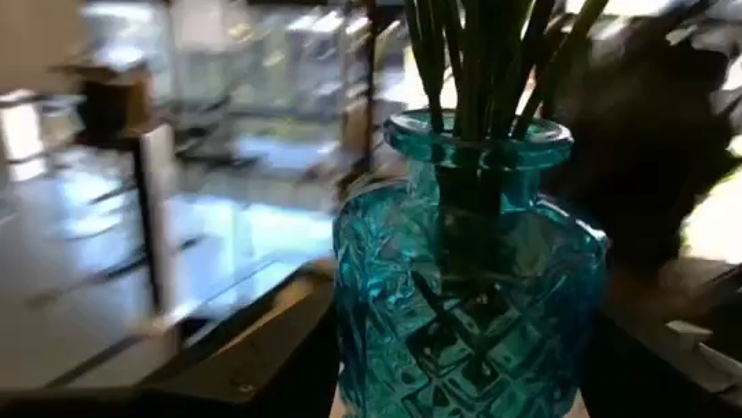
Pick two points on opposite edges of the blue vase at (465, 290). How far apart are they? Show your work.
Real span ≈ 5.1 cm
Endpoints: (335, 290), (601, 290)
Span in pixels = 601 − 335 = 266 px
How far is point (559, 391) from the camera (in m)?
0.087
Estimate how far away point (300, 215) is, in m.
2.777
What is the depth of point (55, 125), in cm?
294.0
